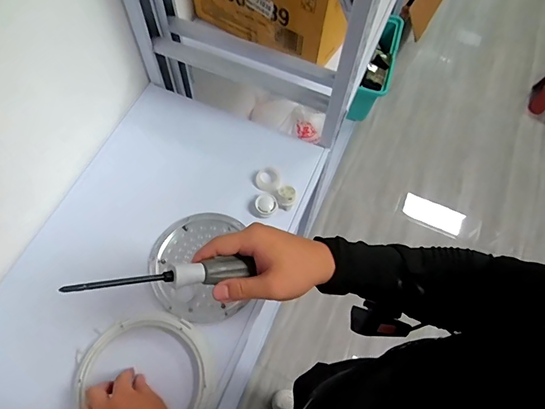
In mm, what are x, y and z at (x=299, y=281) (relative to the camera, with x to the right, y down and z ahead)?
(26, 77, 396)

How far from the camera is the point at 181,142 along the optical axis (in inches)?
32.75

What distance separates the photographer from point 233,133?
0.831 m

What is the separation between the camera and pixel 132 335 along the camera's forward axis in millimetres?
598

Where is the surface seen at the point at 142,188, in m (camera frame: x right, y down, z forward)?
(-0.272, -0.033, 0.819)

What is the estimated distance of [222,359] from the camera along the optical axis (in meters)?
0.606

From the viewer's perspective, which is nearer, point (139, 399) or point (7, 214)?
point (139, 399)

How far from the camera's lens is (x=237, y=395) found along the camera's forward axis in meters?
1.413

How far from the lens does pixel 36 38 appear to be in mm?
609

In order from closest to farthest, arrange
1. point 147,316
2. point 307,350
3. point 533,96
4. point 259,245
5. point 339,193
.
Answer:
point 259,245 → point 147,316 → point 307,350 → point 339,193 → point 533,96

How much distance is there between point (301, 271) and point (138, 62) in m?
0.593

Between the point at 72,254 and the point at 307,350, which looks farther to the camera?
the point at 307,350

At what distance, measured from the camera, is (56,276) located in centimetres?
70.1

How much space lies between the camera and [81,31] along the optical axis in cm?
65.4

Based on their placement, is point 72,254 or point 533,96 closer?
point 72,254

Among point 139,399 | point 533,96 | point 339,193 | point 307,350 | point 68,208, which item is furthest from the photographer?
point 533,96

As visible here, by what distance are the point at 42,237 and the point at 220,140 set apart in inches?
15.22

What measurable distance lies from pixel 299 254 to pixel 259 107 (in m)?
1.209

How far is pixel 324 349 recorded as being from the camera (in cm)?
153.6

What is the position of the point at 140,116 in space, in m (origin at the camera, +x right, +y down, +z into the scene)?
(-0.275, -0.184, 0.822)

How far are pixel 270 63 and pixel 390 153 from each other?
124.4 centimetres

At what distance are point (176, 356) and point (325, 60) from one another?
0.659 m

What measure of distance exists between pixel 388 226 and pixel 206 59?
127.9cm
